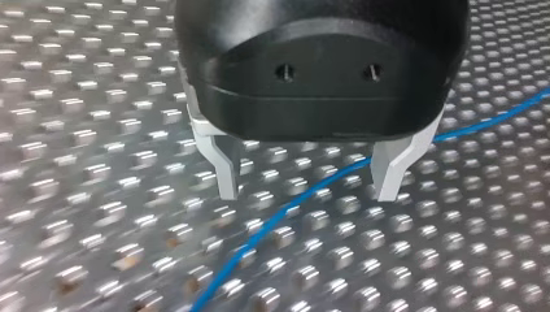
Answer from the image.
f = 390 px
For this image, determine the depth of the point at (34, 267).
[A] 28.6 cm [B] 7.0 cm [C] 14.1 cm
C
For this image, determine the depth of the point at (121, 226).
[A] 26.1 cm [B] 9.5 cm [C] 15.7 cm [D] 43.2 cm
C
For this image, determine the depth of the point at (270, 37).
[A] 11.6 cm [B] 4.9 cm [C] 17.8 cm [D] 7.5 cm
D
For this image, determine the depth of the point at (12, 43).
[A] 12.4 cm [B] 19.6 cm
B
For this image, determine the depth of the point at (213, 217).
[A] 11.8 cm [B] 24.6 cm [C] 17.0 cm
C
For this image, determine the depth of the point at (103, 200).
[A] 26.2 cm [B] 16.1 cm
B
